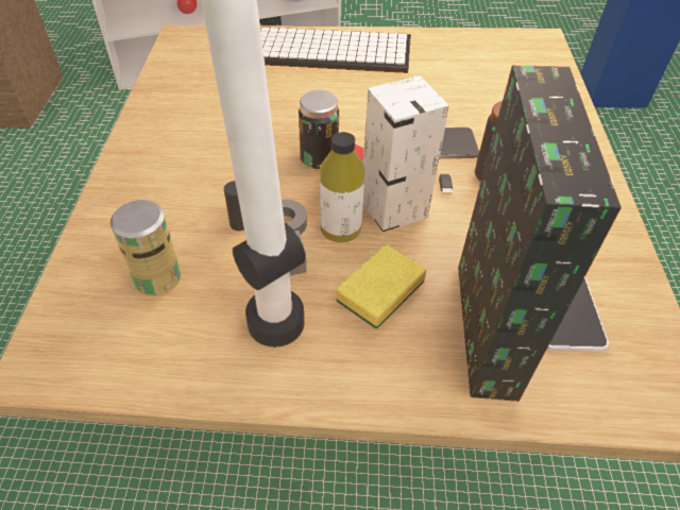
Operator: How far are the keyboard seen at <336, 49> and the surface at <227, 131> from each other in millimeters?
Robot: 723 millimetres
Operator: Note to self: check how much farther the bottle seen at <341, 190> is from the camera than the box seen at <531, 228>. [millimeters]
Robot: 279 millimetres
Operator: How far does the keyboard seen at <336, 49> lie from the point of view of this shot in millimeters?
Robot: 1163 millimetres
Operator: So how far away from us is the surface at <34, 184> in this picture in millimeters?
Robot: 1818 millimetres
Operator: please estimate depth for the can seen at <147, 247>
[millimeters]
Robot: 695 millimetres
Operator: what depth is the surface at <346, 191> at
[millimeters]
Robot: 767 millimetres
